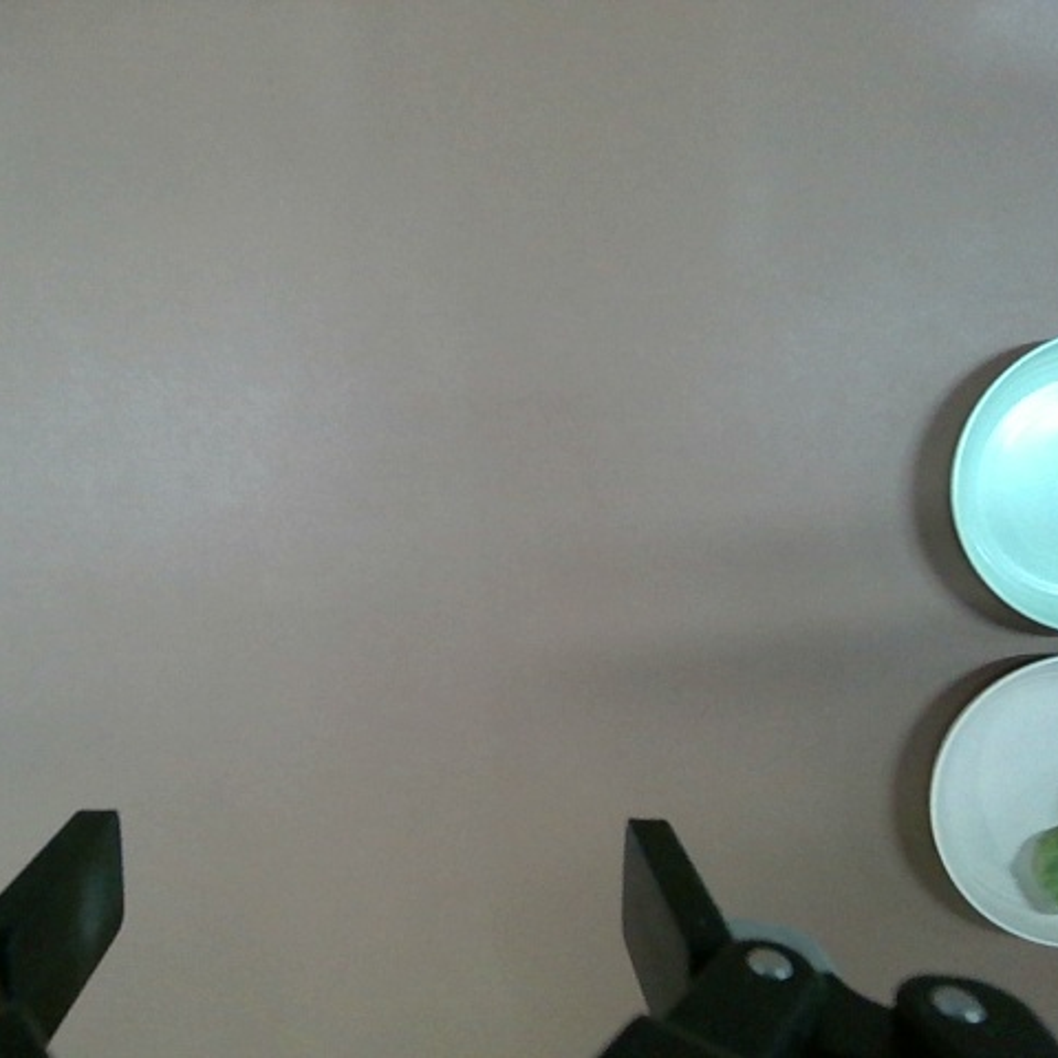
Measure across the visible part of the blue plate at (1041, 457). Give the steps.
True size ≈ 17.6 cm
Edges: (1039, 347), (1039, 620)
Apparent size = 620 − 347 = 273 px
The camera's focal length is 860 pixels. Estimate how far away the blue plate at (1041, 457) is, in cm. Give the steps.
Depth = focal length × true size / apparent size = 860 × 17.6 / 273 = 55.4 cm
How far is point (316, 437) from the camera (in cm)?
58.3
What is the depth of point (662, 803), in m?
0.590
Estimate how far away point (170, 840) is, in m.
0.605
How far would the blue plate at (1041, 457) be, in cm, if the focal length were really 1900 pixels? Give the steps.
Depth = focal length × true size / apparent size = 1900 × 17.6 / 273 = 122.5 cm
